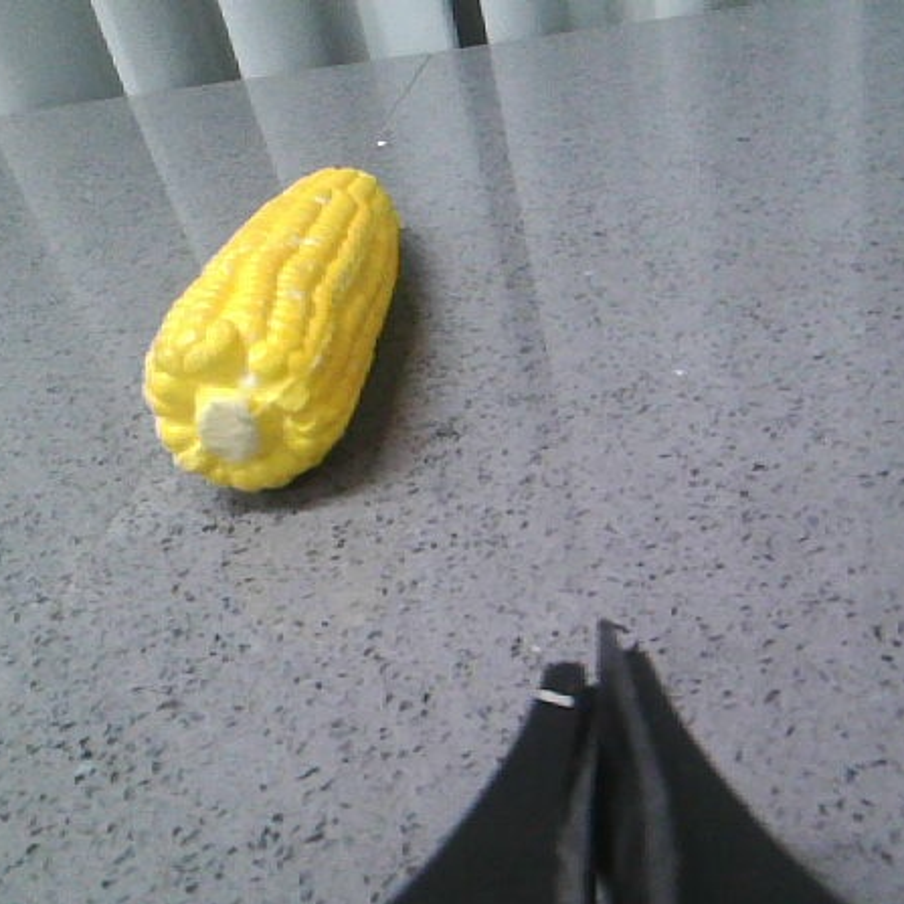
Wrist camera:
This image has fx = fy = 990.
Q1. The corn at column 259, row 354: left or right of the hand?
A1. Left

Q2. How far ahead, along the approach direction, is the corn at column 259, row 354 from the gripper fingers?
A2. 126 millimetres

